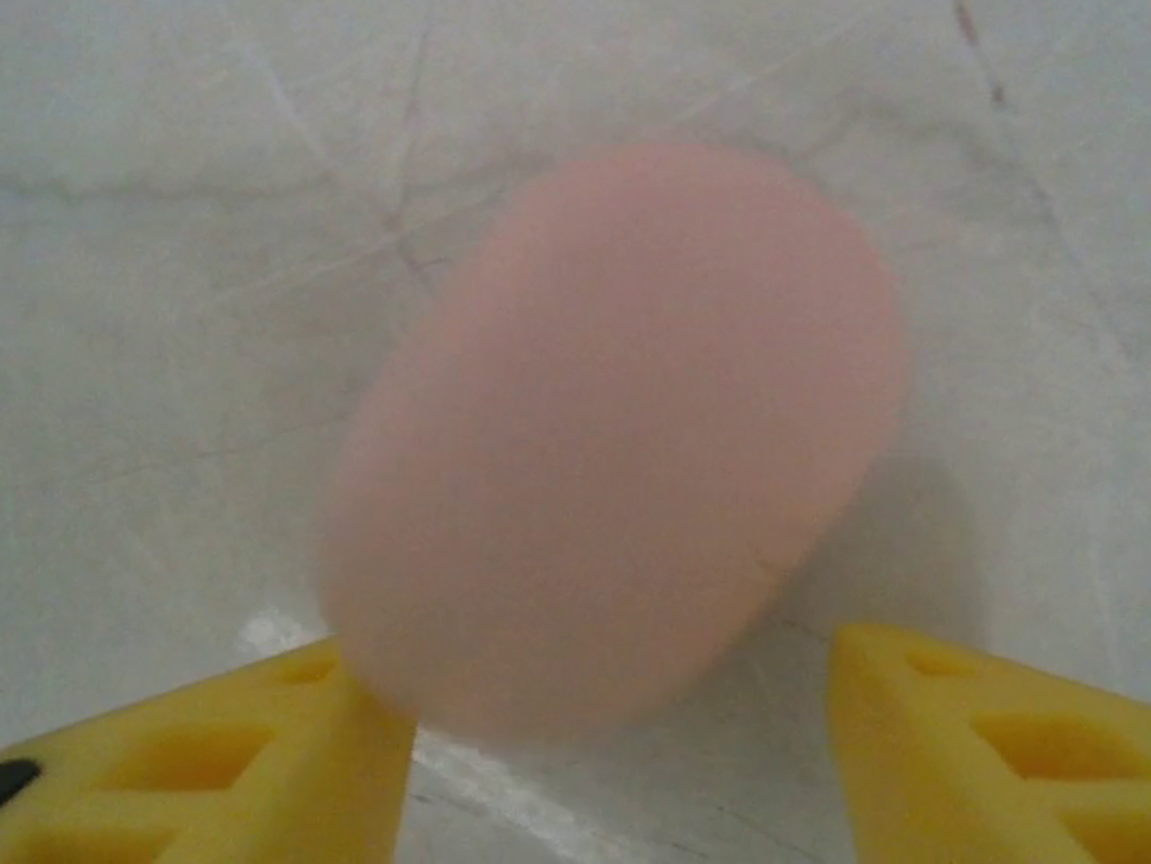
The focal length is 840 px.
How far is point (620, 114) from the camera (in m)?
0.10
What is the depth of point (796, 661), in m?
0.10
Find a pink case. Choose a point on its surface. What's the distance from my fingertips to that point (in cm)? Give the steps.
Where the fingertips would meet: pixel (618, 670), depth ≈ 9.3 cm
Pink case: pixel (616, 436), depth ≈ 9.3 cm
Ahead = object depth − fingertip depth = 9.3 − 9.3 = 0.0 cm
Right of the fingertips ≈ 0.0 cm
Down from the fingertips ≈ -2.6 cm
Straight-line distance = √(ahead² + right² + down²) = √(0.0² + 0.0² + (-2.6)²) = 2.6 cm
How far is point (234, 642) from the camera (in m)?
0.11
